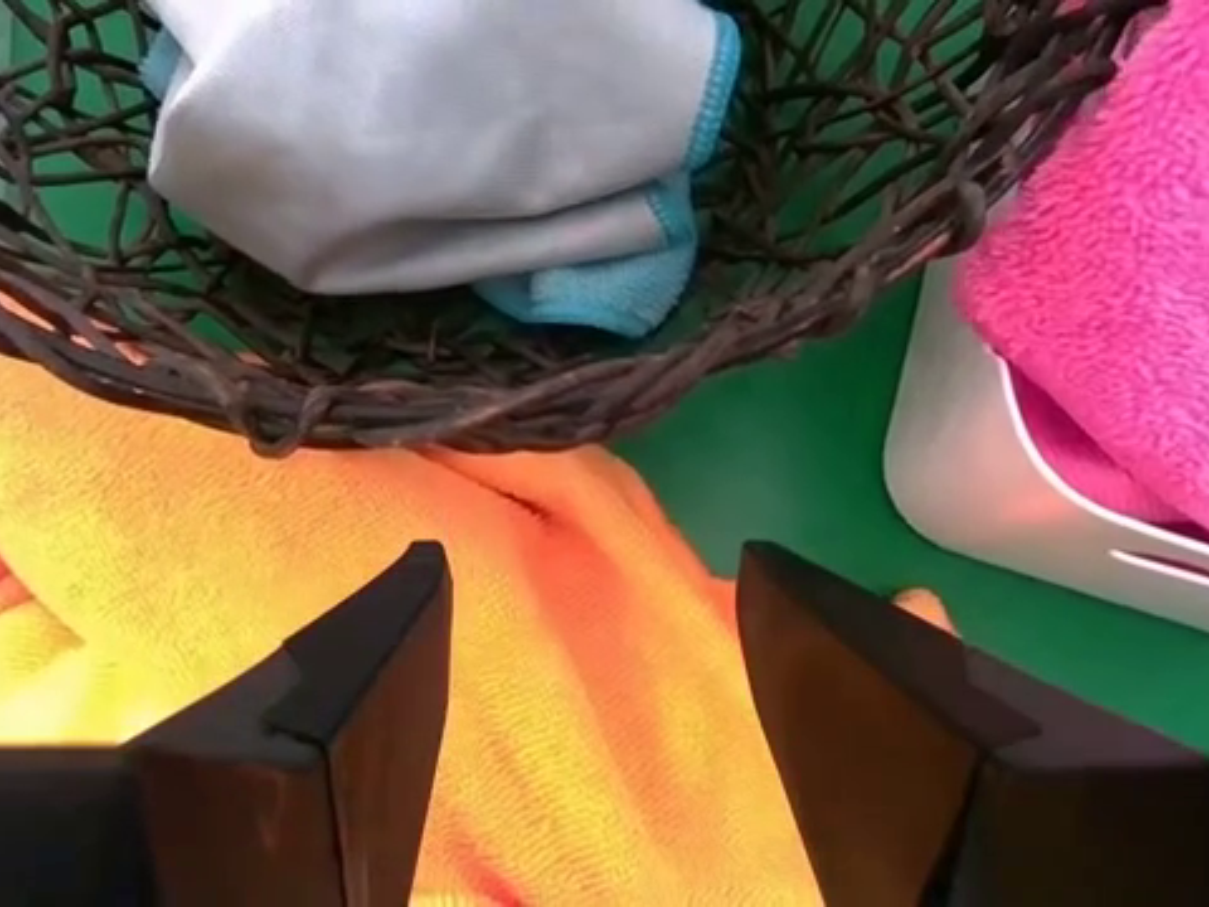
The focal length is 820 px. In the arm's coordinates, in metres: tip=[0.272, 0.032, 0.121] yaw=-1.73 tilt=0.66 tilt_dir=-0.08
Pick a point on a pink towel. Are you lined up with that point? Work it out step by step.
Pink towel: at (1142, 278)
Where the gripper would land if lowered straight down: (585, 645)
Error right in the image: about 0.110 m
Error up in the image: about 0.065 m
Image right, in the arm's axes = (cos(yaw), sin(yaw)) = (cos(-1.73), sin(-1.73)) = (-0.159, -0.987)
Image up, in the arm's axes = (-sin(yaw), cos(yaw)) = (0.987, -0.159)
Move = error right * image right + error up * image up = 0.110 * (-0.159, -0.987) + 0.065 * (0.987, -0.159) = (0.047, -0.119) m
New position = tip + move = (0.272, 0.032) + (0.047, -0.119) = (0.319, -0.087) m
Distance to move = sqrt(0.047^2 + (-0.119)^2) = 0.128 m
Lined up (within 0.02 m)? 0.128 >= 0.02, so no
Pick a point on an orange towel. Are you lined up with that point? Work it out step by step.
Orange towel: at (180, 545)
Where the gripper would land if lowered straight down: (585, 645)
Error right in the image: about -0.097 m
Error up in the image: about 0.022 m
Image right, in the arm's axes = (cos(yaw), sin(yaw)) = (cos(-1.73), sin(-1.73)) = (-0.159, -0.987)
Image up, in the arm's axes = (-sin(yaw), cos(yaw)) = (0.987, -0.159)
Move = error right * image right + error up * image up = -0.097 * (-0.159, -0.987) + 0.022 * (0.987, -0.159) = (0.037, 0.092) m
New position = tip + move = (0.272, 0.032) + (0.037, 0.092) = (0.309, 0.124) m
Distance to move = sqrt(0.037^2 + 0.092^2) = 0.099 m
Lined up (within 0.02 m)? 0.099 >= 0.02, so no
